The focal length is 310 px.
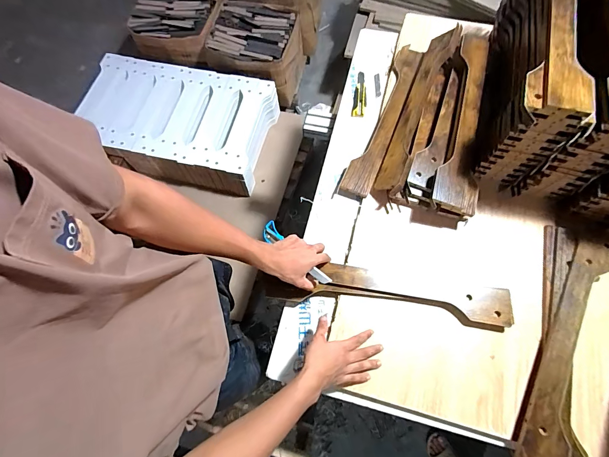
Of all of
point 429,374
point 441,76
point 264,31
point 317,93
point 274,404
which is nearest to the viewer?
point 274,404

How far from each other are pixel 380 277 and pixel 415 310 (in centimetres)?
11.9

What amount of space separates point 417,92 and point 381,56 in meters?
0.234

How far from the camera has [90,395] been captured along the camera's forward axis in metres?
0.293

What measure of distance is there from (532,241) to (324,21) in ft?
6.759

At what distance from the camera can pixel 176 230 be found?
0.489m

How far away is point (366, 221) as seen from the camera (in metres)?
0.800

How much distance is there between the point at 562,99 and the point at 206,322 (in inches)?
29.55

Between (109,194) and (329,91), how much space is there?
1.989m

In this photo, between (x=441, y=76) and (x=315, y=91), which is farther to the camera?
(x=315, y=91)

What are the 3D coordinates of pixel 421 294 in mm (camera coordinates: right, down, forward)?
(265, 151, 705)

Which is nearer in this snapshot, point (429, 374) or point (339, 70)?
point (429, 374)

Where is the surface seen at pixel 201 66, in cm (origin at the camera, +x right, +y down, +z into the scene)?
(-54.2, -85.1, 163.2)

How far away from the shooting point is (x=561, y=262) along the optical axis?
2.375 ft

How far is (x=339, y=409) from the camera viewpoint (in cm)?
129.1

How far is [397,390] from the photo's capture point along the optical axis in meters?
0.657

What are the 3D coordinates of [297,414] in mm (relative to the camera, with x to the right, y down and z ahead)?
(-11, 299, 501)

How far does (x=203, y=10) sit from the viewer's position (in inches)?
64.52

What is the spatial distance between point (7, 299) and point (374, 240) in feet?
2.240

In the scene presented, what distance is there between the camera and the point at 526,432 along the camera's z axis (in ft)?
1.933

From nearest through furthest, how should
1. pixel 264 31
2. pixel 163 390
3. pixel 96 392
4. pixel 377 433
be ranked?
pixel 96 392 < pixel 163 390 < pixel 377 433 < pixel 264 31

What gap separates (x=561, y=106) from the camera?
57.8 cm

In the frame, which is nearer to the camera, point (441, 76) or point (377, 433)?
point (441, 76)
